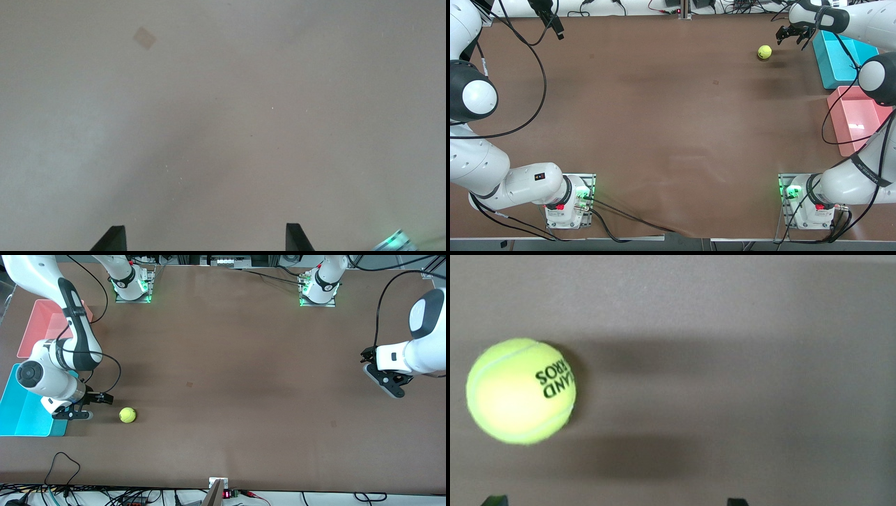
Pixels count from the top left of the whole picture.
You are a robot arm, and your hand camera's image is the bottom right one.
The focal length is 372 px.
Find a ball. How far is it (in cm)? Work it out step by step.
Pixel: (520, 391)
Opposite edges: (465, 391), (576, 391)
Span in the image = 576 − 465 = 111 px
Actual span ≈ 6.2 cm
Depth = focal length × actual span / span in the image = 372 × 6.2 / 111 = 20.8 cm
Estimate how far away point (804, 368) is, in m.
0.275
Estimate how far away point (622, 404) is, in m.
0.278
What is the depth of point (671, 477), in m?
0.285
